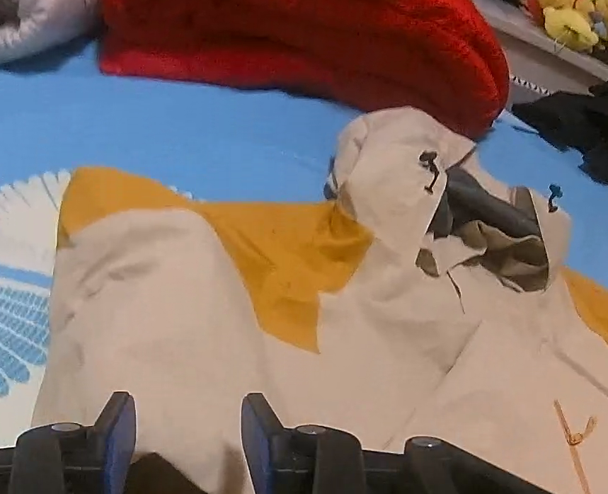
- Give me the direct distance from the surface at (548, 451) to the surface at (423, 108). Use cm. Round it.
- approx. 50cm
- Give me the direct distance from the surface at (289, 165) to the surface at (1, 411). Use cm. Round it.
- approx. 38cm
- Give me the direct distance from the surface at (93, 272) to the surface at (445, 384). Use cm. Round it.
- approx. 24cm
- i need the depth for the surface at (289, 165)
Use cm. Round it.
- approx. 55cm
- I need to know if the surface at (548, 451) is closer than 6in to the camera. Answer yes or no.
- no
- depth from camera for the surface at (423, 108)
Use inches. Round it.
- approx. 28in
